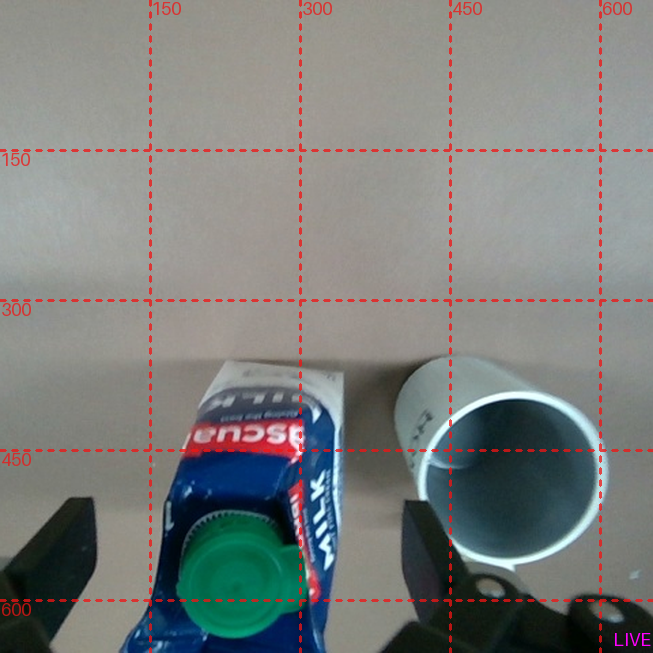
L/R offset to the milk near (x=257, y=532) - Right by 3 mm.
